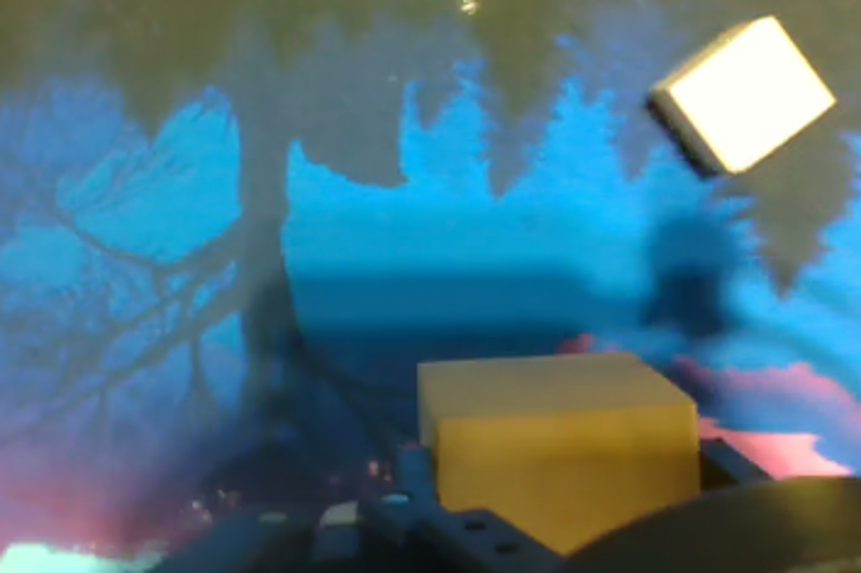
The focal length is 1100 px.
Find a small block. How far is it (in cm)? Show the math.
Position in the image: (745, 93)
Edges: (705, 49), (778, 147)
Size in pixels = sqrt((778 - 705)^2 + (147 - 49)^2) = 122 px
True size: about 3.3 cm
Distance from the camera = focal length * true size / size in pixels = 1100 * 3.3 / 122 = 29.8 cm
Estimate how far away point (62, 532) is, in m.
0.342
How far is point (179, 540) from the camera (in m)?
0.341
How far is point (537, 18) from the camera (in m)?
0.324
